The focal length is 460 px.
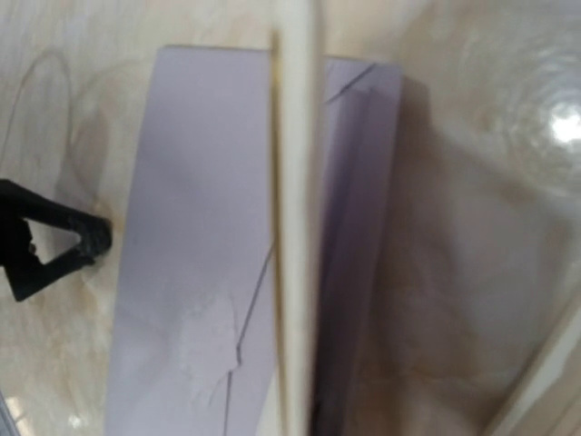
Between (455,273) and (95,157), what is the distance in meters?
0.190

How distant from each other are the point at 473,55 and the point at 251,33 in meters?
0.082

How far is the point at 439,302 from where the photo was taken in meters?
0.114

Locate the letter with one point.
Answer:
(295, 228)

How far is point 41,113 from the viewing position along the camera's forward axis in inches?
11.21

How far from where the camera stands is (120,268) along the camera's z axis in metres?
0.208

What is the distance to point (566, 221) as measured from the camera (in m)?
0.094

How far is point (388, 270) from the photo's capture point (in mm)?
123

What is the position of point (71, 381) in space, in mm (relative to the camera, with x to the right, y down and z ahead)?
(-129, 98, 254)

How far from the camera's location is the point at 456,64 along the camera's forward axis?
0.111 meters

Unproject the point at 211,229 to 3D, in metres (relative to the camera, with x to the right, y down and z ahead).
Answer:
(-0.027, 0.004, 0.168)

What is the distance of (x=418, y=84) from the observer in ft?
0.388

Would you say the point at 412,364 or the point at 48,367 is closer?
the point at 412,364

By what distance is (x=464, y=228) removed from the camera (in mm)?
110

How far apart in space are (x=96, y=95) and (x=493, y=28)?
0.653ft

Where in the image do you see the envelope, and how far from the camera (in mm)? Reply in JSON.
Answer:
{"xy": [192, 273], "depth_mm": 175}

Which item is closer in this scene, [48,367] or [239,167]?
[239,167]

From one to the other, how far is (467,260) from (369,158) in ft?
0.123

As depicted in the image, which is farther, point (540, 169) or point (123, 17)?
point (123, 17)
